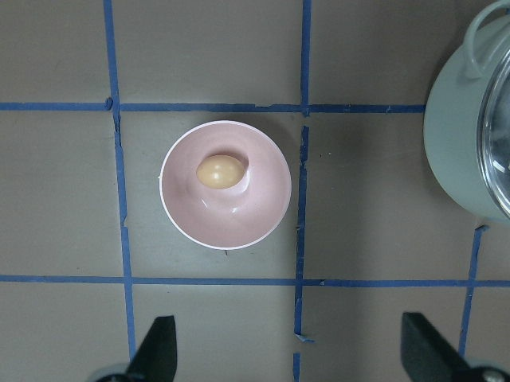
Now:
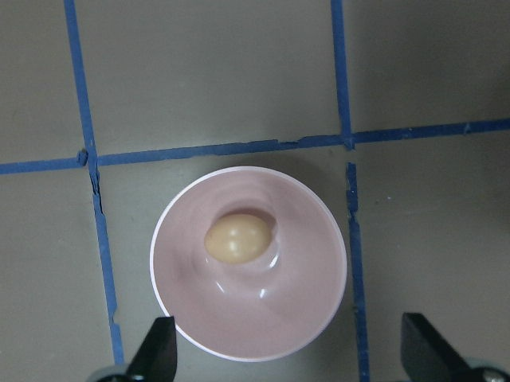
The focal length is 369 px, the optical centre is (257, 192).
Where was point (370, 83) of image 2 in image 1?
[325, 69]
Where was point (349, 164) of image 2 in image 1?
[304, 127]
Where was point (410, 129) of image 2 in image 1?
[349, 105]
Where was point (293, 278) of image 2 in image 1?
[257, 203]
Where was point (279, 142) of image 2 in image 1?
[255, 106]
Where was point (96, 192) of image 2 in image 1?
[117, 130]
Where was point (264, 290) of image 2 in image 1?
[235, 208]
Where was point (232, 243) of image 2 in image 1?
[216, 174]
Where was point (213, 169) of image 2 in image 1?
[206, 121]
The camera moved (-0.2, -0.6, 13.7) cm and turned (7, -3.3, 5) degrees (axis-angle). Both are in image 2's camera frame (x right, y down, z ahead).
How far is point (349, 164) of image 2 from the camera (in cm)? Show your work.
Match in image 1: (304, 127)
Lens distortion: small
Without the rotation = (304, 127) rotated by (-7, 3.3, -5) degrees = (321, 168)
Parallax in x = 321 - 349 = -28 px
Pixels from centre = 321 - 257 = 64 px
Depth = (focal length * move right - pixels from centre * move ahead) / parallax = (369 * (-0.2) - 64 * 13.7) / (-28) = (-73.8 - 876.8) / (-28) = -950.6 / (-28) = 34.0 cm
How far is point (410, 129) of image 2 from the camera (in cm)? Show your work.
Match in image 1: (349, 105)
Lens distortion: small
Without the rotation = (349, 105) rotated by (-7, 3.3, -5) degrees = (364, 142)
Parallax in x = 364 - 410 = -46 px
Pixels from centre = 364 - 257 = 107 px
Depth = (focal length * move right - pixels from centre * move ahead) / parallax = (369 * (-0.2) - 107 * 13.7) / (-46) = (-73.8 - 1465.9) / (-46) = -1539.7 / (-46) = 33.5 cm
